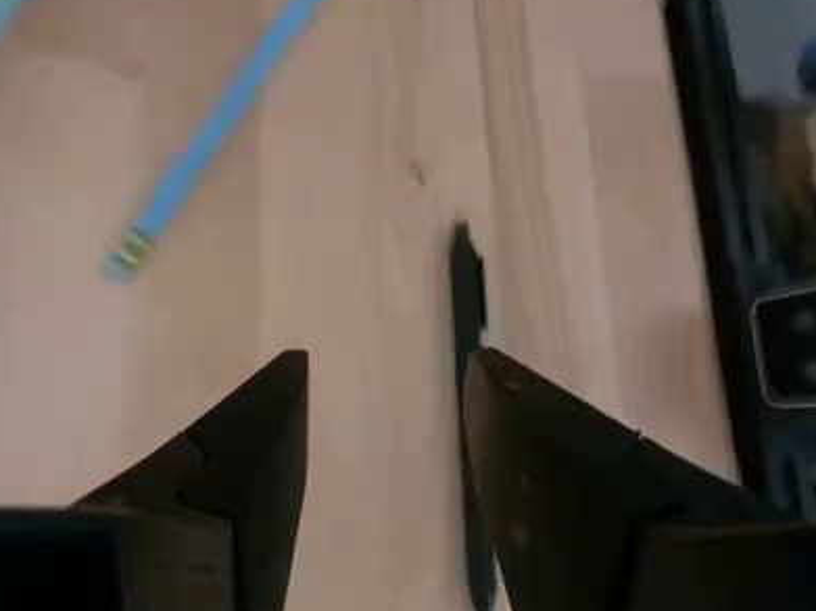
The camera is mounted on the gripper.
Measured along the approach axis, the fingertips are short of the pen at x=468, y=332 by 0.135 metres.
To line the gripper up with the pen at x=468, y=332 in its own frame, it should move 0.043 metres to the right and 0.055 metres down.
